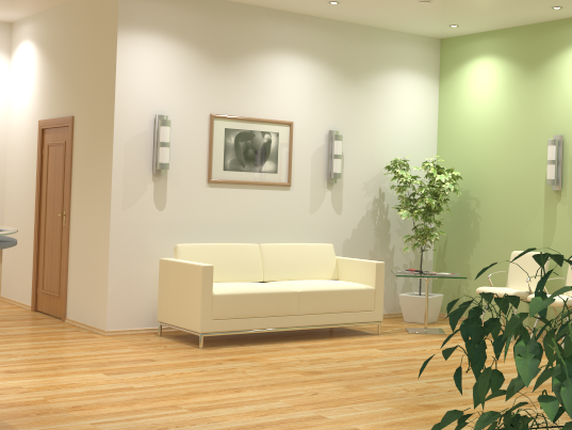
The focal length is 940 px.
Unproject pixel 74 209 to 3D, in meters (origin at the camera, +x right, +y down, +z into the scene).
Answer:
(-2.15, -0.06, 9.90)

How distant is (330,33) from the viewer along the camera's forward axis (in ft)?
34.2

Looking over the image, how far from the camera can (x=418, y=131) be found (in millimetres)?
11158

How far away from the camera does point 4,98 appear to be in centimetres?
1176

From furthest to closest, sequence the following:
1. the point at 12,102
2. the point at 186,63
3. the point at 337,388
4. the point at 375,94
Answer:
1. the point at 12,102
2. the point at 375,94
3. the point at 186,63
4. the point at 337,388

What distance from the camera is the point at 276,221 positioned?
10.1 metres

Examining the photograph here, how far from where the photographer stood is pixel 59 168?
33.9ft

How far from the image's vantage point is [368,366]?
7790mm

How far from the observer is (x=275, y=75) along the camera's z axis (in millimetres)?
10047

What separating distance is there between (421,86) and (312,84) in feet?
5.17

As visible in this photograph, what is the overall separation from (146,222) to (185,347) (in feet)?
4.61

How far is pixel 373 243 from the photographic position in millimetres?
10846

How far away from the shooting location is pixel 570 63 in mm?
9602

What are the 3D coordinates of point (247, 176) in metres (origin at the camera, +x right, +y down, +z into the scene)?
(-0.39, -0.40, 9.91)

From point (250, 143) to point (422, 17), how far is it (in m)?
2.29

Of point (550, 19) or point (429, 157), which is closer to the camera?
point (550, 19)

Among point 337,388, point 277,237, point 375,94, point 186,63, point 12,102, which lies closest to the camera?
point 337,388

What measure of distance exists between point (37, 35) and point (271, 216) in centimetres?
345

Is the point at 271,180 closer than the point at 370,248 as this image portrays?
Yes

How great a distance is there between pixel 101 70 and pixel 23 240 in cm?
275

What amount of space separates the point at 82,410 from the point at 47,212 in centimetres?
487

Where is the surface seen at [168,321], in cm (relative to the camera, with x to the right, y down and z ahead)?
(-108, 99, 901)

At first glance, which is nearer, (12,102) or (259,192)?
(259,192)
